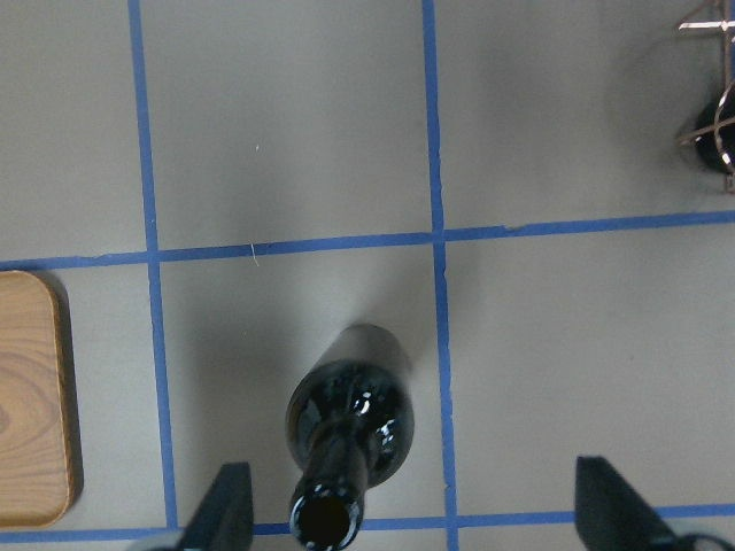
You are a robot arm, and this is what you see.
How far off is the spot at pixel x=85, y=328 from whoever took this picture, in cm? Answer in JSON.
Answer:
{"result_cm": 46.1}
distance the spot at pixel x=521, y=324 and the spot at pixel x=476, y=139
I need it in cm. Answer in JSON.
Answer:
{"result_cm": 15.8}
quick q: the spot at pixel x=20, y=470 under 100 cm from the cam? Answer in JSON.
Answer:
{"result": true}
